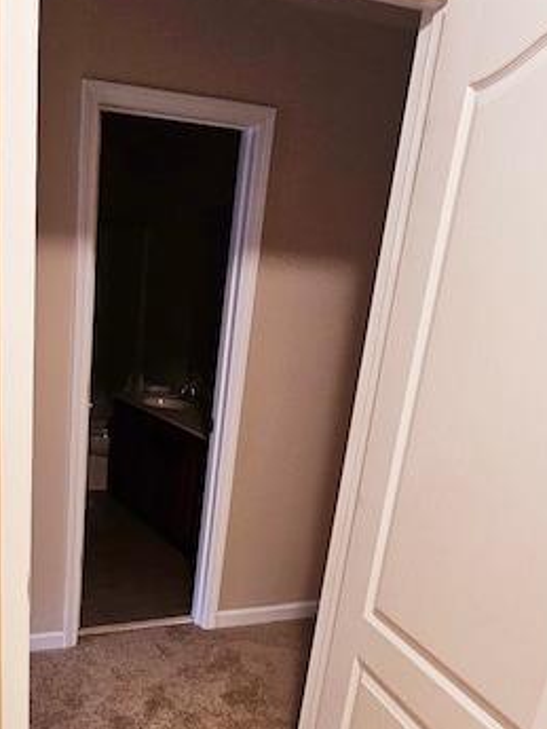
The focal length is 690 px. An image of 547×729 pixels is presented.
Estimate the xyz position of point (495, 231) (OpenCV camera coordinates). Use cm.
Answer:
(35, -19, 135)

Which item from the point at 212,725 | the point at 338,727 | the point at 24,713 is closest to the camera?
the point at 24,713

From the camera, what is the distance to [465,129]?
4.85 ft

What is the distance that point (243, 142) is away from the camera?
2.98m

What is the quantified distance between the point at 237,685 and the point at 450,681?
1.56 meters

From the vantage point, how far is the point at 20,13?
120 centimetres

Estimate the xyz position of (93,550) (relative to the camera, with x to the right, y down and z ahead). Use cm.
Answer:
(-102, 107, 379)

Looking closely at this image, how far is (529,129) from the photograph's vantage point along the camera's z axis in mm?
1332

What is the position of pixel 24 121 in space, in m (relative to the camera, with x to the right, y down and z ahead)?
(-0.41, -0.37, 1.21)

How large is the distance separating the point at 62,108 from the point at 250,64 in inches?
28.3

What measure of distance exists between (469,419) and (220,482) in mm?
1820

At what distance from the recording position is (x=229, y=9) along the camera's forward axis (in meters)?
2.83

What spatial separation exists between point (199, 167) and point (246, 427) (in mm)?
1883

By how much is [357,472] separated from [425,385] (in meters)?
0.28

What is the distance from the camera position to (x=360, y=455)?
1634 mm

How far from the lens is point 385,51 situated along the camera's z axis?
315 cm

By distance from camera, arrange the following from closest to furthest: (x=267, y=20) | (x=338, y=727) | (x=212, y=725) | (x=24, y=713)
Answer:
1. (x=24, y=713)
2. (x=338, y=727)
3. (x=212, y=725)
4. (x=267, y=20)

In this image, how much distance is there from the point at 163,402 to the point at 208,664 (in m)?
2.12

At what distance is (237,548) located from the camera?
10.2ft

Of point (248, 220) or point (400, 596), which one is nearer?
point (400, 596)

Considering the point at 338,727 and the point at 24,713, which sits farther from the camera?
the point at 338,727

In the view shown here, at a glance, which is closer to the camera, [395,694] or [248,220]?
[395,694]

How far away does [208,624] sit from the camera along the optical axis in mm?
3029
